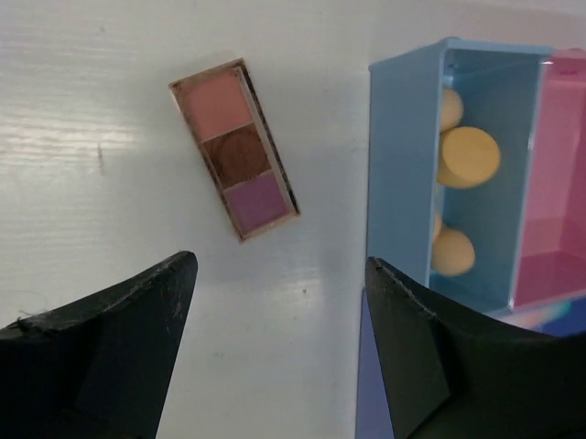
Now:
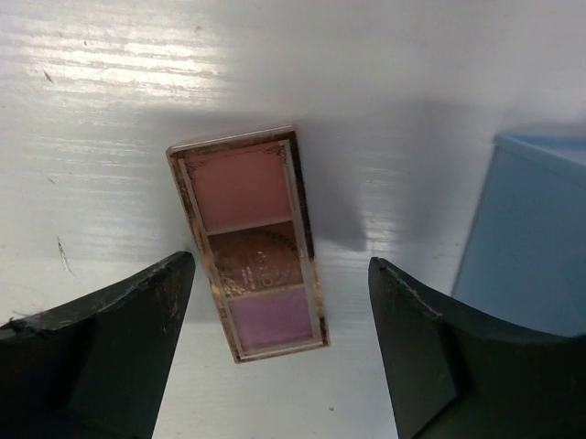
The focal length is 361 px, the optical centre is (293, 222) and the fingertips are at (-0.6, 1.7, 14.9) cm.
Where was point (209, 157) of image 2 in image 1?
[195, 84]
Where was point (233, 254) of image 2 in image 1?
[222, 151]
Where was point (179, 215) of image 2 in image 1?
[181, 130]
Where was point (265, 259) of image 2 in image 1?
[244, 152]
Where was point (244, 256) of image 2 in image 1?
[230, 152]
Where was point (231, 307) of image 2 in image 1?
[228, 197]
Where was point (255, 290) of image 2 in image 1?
[241, 179]
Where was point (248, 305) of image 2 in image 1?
[239, 192]
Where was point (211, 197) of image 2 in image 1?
[201, 111]
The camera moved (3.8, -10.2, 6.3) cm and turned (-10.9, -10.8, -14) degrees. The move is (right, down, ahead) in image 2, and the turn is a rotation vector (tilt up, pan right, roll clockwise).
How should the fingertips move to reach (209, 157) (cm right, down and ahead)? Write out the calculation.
In image 1: (195, 84)
Lens distortion: small
With the camera's turn undone = (195, 84) rotated by (10.9, 10.8, 14) degrees = (306, -10)
Disparity in y = -10 - 157 = -167 px
Pixels from centre = -10 - 222 = -232 px
Depth = (focal length * move down - pixels from centre * move ahead) / disparity = (361 * (-10.2) - (-232) * 6.3) / (-167) = (-3682.2 - (-1461.6)) / (-167) = -2220.6 / (-167) = 13.3 cm
Right of the camera = (x - centre x) * depth / focal length = (209 - 293) * 13.3 / 361 = -3.1 cm
Down from the camera = (y - centre y) * depth / focal length = (157 - 222) * 13.3 / 361 = -2.4 cm
From the fingertips = (right, down, depth) - fingertips = (-3.1, -2.4, 13.3) - (-0.6, 1.7, 14.9) = (-2.5, -4.1, -1.6) cm
Would the fingertips close on that exact spot? no
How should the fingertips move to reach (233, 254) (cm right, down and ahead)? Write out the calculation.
In image 1: (222, 151)
Lens distortion: small
With the camera's turn undone = (222, 151) rotated by (10.9, 10.8, 14) degrees = (317, 70)
Disparity in y = 70 - 254 = -184 px
Pixels from centre = 70 - 222 = -152 px
Depth = (focal length * move down - pixels from centre * move ahead) / disparity = (361 * (-10.2) - (-152) * 6.3) / (-184) = (-3682.2 - (-957.6)) / (-184) = -2724.6 / (-184) = 14.8 cm
Right of the camera = (x - centre x) * depth / focal length = (233 - 293) * 14.8 / 361 = -2.5 cm
Down from the camera = (y - centre y) * depth / focal length = (254 - 222) * 14.8 / 361 = 1.3 cm
From the fingertips = (right, down, depth) - fingertips = (-2.5, 1.3, 14.8) - (-0.6, 1.7, 14.9) = (-1.9, -0.4, -0.1) cm
Would the fingertips close on that exact spot? yes
